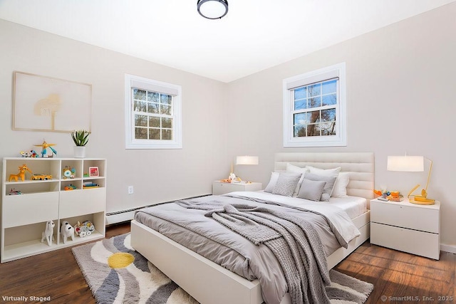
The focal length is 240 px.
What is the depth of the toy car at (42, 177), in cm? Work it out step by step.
Endpoints: (31, 177), (52, 177)
Real size ≈ 24.3 cm
Size in the image = 52 − 31 = 21 px
Distance = focal length × real size ÷ size in the image = 240 × 24.3 ÷ 21 = 277.7 cm
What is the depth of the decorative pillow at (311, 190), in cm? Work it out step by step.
Endpoints: (299, 186), (323, 191)
Real size ≈ 28.5 cm
Size in the image = √((323 − 299)² + (191 − 186)²) = 25 px
Distance = focal length × real size ÷ size in the image = 240 × 28.5 ÷ 25 = 273.6 cm
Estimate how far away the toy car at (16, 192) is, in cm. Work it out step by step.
Endpoints: (8, 193), (22, 193)
Real size ≈ 16.1 cm
Size in the image = 22 − 8 = 14 px
Distance = focal length × real size ÷ size in the image = 240 × 16.1 ÷ 14 = 276.0 cm
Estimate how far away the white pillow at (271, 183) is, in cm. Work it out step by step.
Endpoints: (276, 172), (267, 192)
Real size ≈ 32.8 cm
Size in the image = √((276 − 267)² + (192 − 172)²) = 22 px
Distance = focal length × real size ÷ size in the image = 240 × 32.8 ÷ 22 = 357.8 cm
